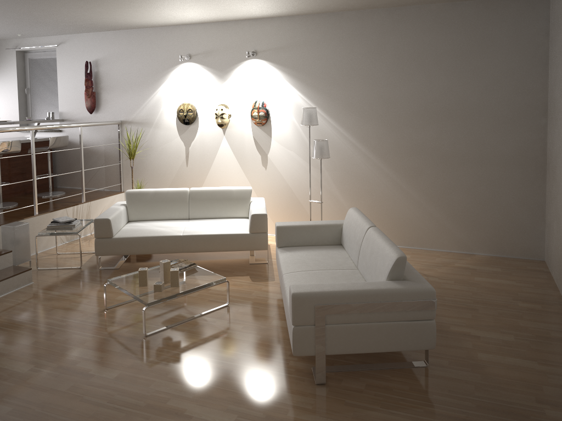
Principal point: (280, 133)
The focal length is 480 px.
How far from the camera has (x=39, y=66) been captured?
769 cm

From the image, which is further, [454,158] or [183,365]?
[454,158]

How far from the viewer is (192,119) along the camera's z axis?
653 centimetres

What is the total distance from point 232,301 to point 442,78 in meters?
3.27

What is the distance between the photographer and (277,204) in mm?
6203

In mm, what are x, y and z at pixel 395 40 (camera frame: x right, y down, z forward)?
(1323, -1076, 5532)

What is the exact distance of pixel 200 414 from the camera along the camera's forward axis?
2.67 m

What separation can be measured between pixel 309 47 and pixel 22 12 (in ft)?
11.0

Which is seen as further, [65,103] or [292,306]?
[65,103]

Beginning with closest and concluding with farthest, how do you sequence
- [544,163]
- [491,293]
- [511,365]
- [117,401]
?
1. [117,401]
2. [511,365]
3. [491,293]
4. [544,163]

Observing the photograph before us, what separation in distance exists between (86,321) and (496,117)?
445cm

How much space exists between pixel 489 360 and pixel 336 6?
3789mm

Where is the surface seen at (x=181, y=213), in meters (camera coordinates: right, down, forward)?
(-1.14, 0.92, 5.54)

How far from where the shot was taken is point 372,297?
2922 mm

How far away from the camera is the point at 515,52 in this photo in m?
5.09

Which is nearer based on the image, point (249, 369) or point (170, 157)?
point (249, 369)

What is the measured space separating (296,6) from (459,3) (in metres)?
1.79

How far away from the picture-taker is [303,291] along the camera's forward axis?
291cm

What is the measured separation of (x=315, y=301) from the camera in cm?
290

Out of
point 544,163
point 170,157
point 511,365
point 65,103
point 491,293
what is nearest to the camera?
point 511,365

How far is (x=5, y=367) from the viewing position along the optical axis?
3.19m

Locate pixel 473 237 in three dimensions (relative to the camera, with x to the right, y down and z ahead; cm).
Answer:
(215, 116, 537)

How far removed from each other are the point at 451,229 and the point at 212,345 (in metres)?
3.18
